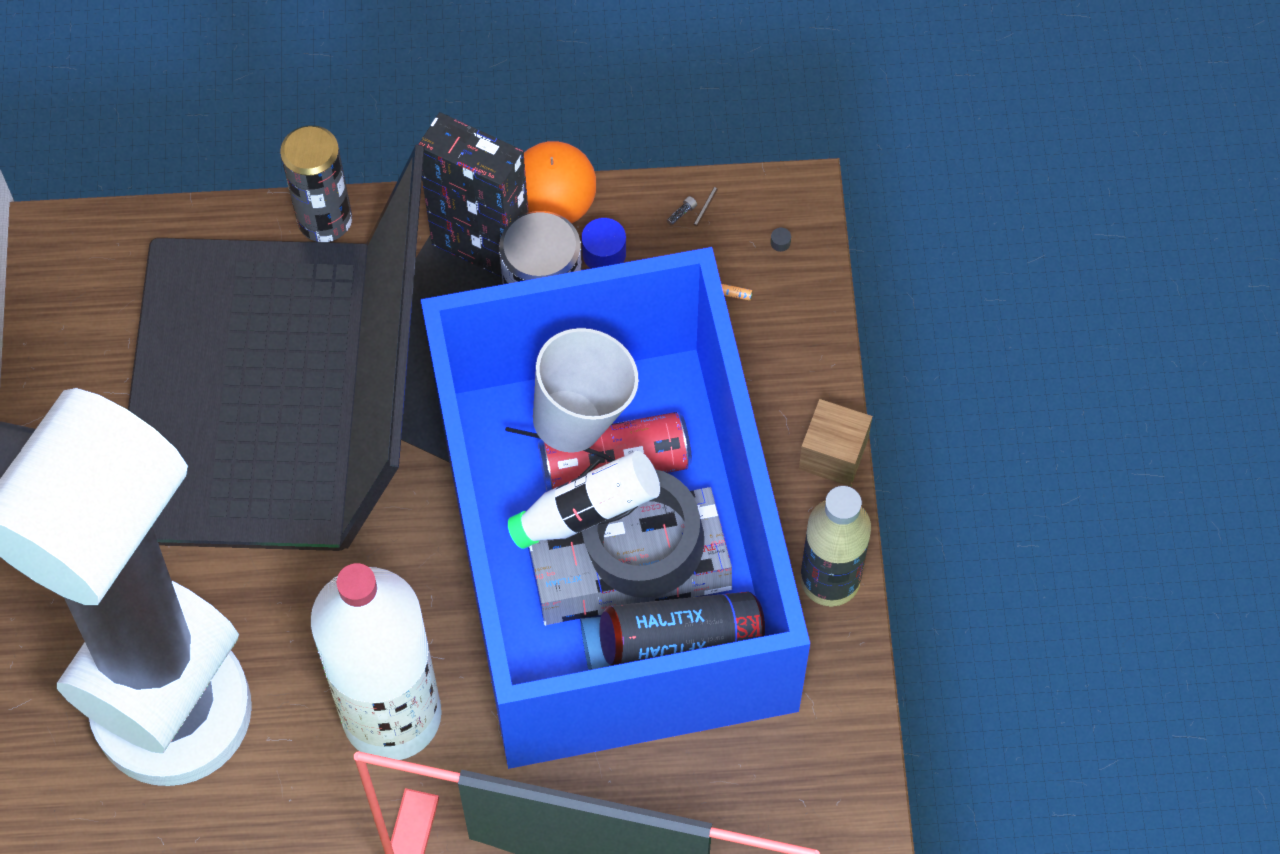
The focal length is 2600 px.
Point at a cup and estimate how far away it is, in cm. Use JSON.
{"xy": [581, 388], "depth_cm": 231.2}
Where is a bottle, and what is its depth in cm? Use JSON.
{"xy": [377, 661], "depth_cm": 205.6}
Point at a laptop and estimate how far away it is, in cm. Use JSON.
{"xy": [279, 379], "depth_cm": 241.4}
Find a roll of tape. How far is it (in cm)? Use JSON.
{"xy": [662, 570], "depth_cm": 222.9}
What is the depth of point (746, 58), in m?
3.501
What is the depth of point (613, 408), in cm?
228.0
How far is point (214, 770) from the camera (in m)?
2.261
